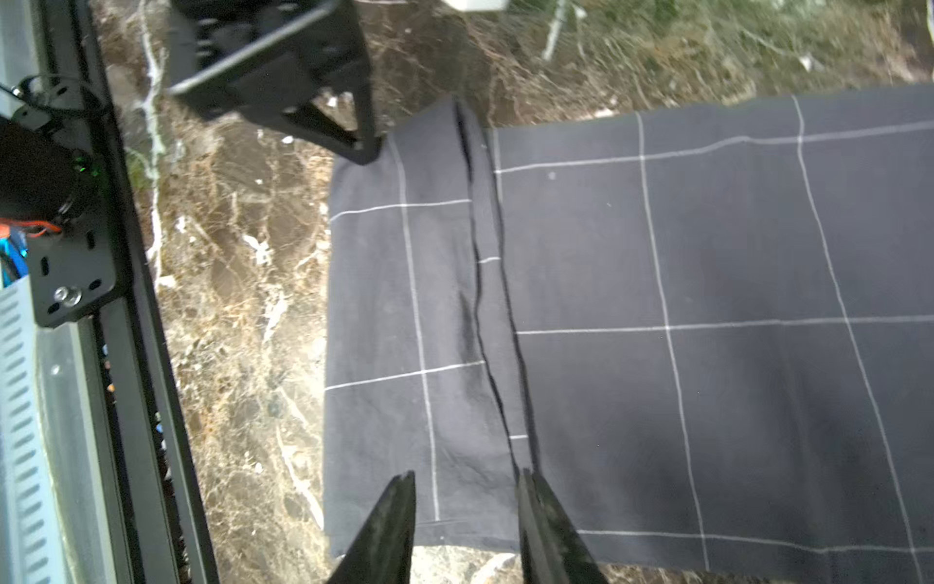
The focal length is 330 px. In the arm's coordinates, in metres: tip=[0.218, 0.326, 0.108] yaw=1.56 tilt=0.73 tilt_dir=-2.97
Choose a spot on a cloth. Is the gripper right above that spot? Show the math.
Cloth: pixel (650, 321)
Going straight down, the gripper lands at: (490, 438)
Error right in the picture ~ 0.090 m
Error up in the picture ~ 0.061 m
Picture right, in the arm's axes = (cos(yaw), sin(yaw)) = (cos(1.56), sin(1.56)) = (0.011, 1.000)
Picture up, in the arm's axes = (-sin(yaw), cos(yaw)) = (-1.000, 0.011)
Move = error right * picture right + error up * picture up = 0.090 * (0.011, 1.000) + 0.061 * (-1.000, 0.011) = (-0.060, 0.091) m
New position = tip + move = (0.218, 0.326) + (-0.060, 0.091) = (0.158, 0.417) m
Distance to move = sqrt((-0.060)**2 + 0.091**2) = 0.109 m
Lined up (within 0.02 m)? 0.109 >= 0.02, so no
